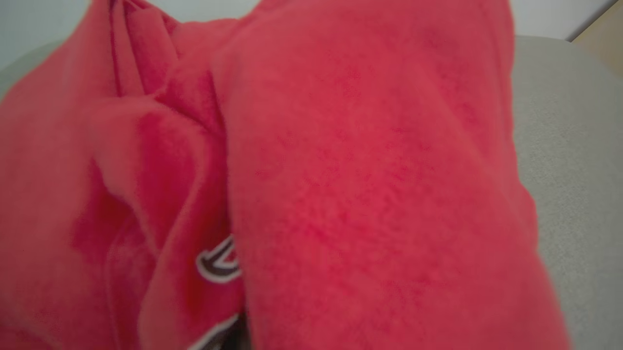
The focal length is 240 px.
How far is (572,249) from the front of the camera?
0.151m

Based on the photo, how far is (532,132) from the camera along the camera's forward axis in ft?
0.682

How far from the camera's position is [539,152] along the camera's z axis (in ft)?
0.640
